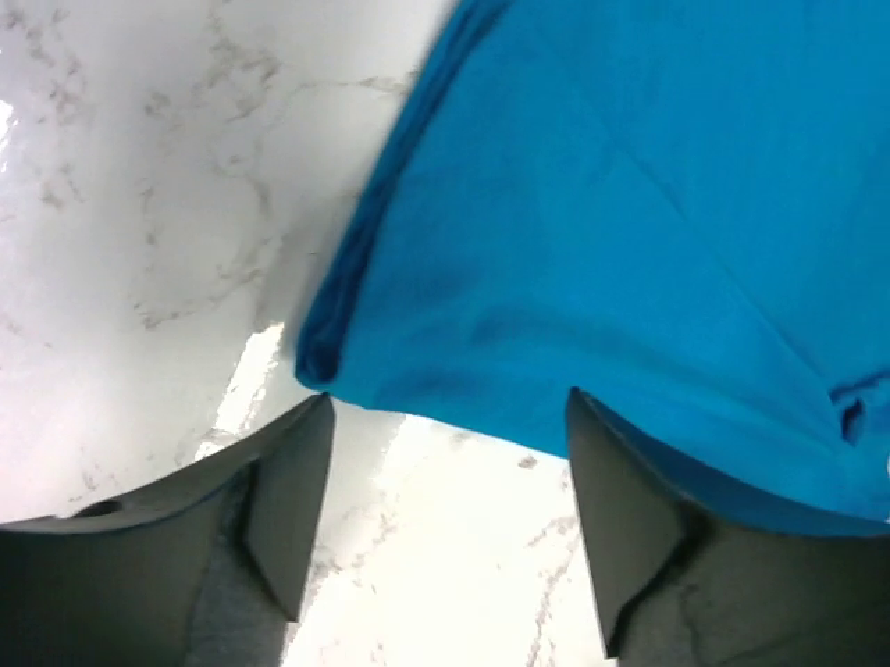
The lateral shift required before the jaws line up with the blue cloth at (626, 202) is 77 mm to the right.
The forward distance from the fingertips along the tool axis to the blue cloth is 112 mm.
